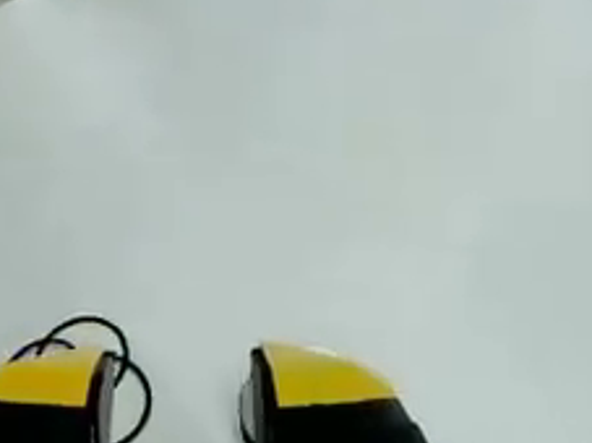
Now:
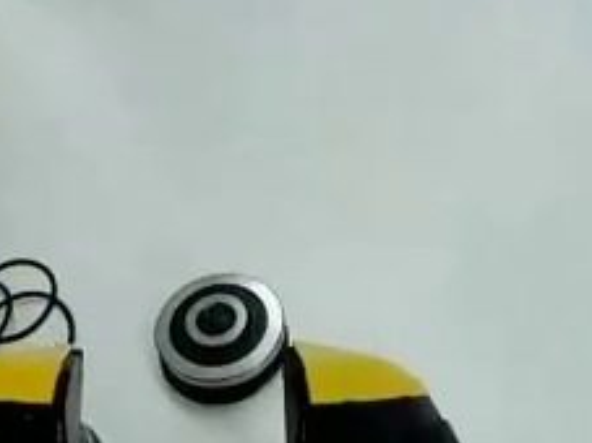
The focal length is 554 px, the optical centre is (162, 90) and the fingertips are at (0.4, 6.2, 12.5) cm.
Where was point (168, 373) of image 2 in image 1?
[243, 430]
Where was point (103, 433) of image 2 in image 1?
out of view
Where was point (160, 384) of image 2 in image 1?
[235, 437]
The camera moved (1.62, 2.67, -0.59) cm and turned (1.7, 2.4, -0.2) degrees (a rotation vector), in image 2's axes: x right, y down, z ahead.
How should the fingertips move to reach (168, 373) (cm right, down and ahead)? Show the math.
In image 1: (243, 430)
Lens distortion: too large to triangulate
Estimated depth ≈ 16.5 cm
Right of the camera ≈ 0.2 cm
Down from the camera ≈ 9.3 cm
Offset = (right, down, depth) - fingertips = (0.2, 9.3, 16.5) - (0.4, 6.2, 12.5) = (-0.2, 3.1, 4.0) cm
Between the fingers? no
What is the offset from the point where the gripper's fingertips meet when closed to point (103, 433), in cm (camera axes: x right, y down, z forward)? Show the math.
In image 1: out of view, so can't triangulate
Estimated depth ≈ 15.4 cm
Right of the camera ≈ -1.9 cm
Down from the camera ≈ 11.1 cm
Offset = (right, down, depth) - fingertips = (-1.9, 11.1, 15.4) - (0.4, 6.2, 12.5) = (-2.3, 4.9, 2.9) cm
Between the fingers? no
